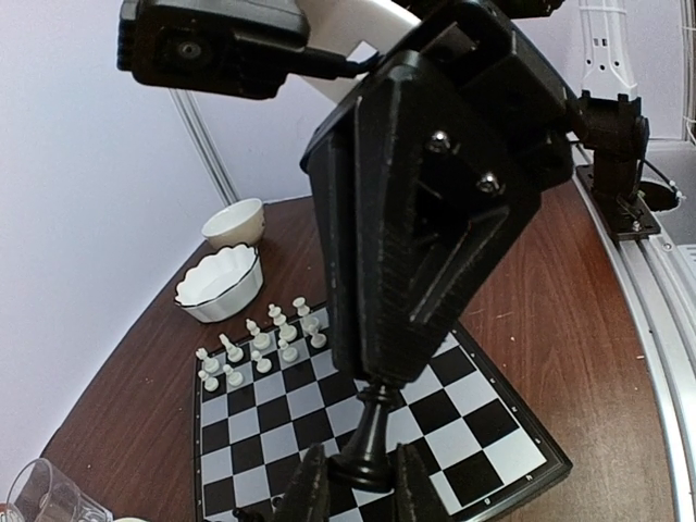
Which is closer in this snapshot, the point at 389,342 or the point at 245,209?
the point at 389,342

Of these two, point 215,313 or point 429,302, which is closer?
point 429,302

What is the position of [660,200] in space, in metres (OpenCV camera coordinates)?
(0.411, -0.097, 0.375)

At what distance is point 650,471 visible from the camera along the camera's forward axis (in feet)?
0.562

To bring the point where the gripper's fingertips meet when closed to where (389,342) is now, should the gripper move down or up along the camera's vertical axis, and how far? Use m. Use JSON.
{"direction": "up", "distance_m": 0.035}

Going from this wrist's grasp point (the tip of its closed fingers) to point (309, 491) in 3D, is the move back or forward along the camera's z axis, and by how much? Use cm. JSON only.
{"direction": "back", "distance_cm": 2.4}

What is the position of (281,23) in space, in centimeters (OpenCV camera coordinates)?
(-2.1, -6.8, 8.3)

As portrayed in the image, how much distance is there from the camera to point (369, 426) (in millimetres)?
90

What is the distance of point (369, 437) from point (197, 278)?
50.5 centimetres

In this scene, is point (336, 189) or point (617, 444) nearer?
point (336, 189)

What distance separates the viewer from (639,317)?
27.1 centimetres

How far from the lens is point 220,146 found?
2.579 feet

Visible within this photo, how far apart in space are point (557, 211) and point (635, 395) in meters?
0.285

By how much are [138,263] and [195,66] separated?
63.2cm

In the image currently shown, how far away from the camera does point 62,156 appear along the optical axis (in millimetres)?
457

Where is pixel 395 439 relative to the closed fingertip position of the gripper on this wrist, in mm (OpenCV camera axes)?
(26, 72, 159)

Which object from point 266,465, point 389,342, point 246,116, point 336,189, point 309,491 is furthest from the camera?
point 246,116

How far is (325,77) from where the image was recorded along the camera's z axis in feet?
0.345

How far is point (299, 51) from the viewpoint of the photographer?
9.1 centimetres

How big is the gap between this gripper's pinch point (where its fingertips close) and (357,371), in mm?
26

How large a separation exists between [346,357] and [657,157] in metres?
0.661

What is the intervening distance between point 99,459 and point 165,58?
1.485 ft

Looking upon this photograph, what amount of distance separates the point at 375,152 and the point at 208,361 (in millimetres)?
346

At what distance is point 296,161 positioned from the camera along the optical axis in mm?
765

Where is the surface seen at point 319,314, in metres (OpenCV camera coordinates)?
(-0.043, 0.047, 0.395)

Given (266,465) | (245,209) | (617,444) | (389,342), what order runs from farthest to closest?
(245,209)
(266,465)
(617,444)
(389,342)

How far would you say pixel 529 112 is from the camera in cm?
9.7
